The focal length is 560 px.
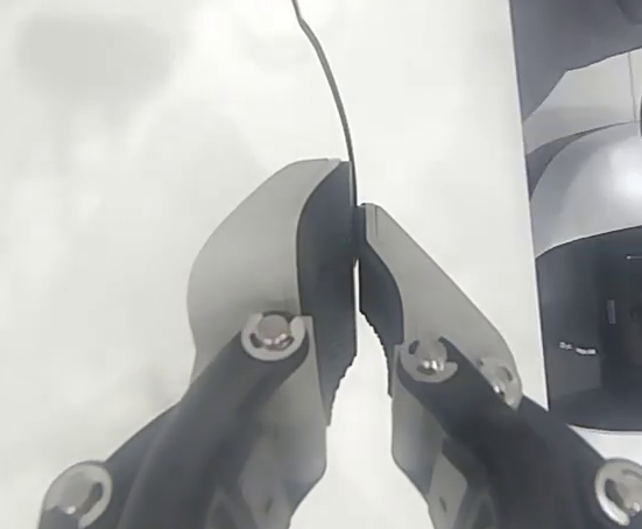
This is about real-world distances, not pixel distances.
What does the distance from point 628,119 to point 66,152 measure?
1.039 meters

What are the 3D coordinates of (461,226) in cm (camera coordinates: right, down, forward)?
(8.7, -2.3, 34.1)

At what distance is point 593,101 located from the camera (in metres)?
0.978

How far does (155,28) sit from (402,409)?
0.274 m

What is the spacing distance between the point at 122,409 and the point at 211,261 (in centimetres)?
23.3

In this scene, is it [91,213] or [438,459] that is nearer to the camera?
[438,459]

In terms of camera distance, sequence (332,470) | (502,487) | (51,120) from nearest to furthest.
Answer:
(502,487) → (51,120) → (332,470)

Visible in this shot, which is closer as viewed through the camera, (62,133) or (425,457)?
(425,457)

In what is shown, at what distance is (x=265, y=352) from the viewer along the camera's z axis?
0.291 ft

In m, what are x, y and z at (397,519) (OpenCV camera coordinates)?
(0.046, 0.152, 0.342)

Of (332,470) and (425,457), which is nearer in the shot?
(425,457)

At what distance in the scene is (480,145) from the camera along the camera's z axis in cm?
34.0

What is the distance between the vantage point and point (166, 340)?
1.009ft

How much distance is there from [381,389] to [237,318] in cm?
25.3

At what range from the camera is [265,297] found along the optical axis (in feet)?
0.314

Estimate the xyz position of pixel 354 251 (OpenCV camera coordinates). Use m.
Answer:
(0.007, -0.003, 0.120)

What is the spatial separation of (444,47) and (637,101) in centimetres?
90.1

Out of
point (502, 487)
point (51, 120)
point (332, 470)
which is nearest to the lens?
point (502, 487)

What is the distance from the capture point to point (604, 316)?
0.800 meters

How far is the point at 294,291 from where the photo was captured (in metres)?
0.095

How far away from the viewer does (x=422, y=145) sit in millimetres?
332

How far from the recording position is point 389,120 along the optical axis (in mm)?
326

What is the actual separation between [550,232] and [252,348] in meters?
0.745
